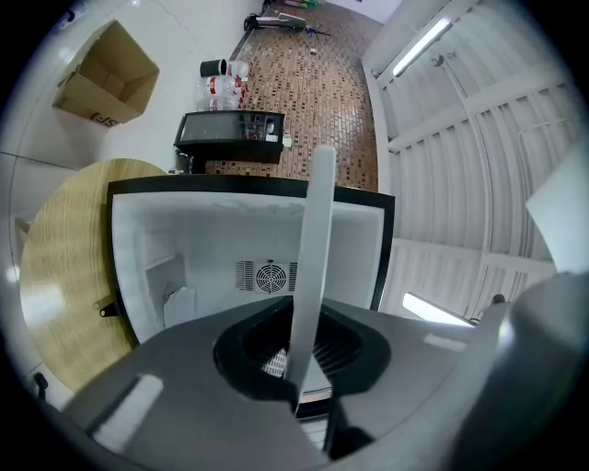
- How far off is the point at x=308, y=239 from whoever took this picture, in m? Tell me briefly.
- Roughly 0.076 m from the viewpoint.
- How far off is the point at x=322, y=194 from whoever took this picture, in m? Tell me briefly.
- Roughly 0.078 m from the viewpoint.
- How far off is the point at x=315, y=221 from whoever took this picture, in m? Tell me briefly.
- Roughly 0.077 m from the viewpoint.
